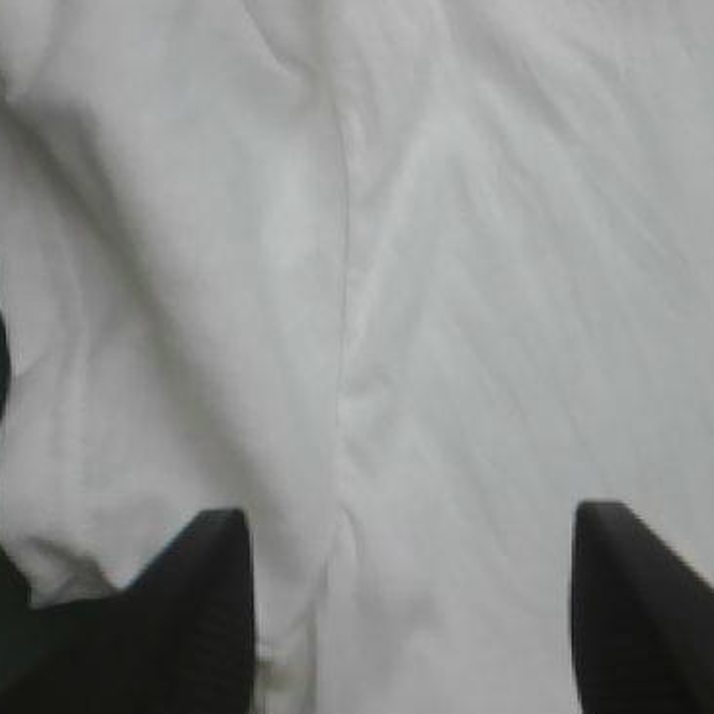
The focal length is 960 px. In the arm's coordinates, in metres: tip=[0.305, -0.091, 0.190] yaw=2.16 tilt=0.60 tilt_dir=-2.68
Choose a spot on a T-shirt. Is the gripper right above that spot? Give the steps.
T-shirt: pixel (416, 227)
Spot straight below the gripper: (373, 563)
Offset right in the picture: about 0.014 m
Offset up in the picture: about 0.087 m
Picture right, in the arm's axes = (cos(yaw), sin(yaw)) = (cos(2.16), sin(2.16)) = (-0.556, 0.831)
Picture up, in the arm's axes = (-sin(yaw), cos(yaw)) = (-0.831, -0.556)
Move = offset right * picture right + offset up * picture up = 0.014 * (-0.556, 0.831) + 0.087 * (-0.831, -0.556) = (-0.080, -0.037) m
Goal = tip + move = (0.305, -0.091) + (-0.080, -0.037) = (0.225, -0.128) m
Length of the move = sqrt((-0.080)^2 + (-0.037)^2) = 0.088 m
Lined up (within 0.02 m)? 0.088 >= 0.02, so no
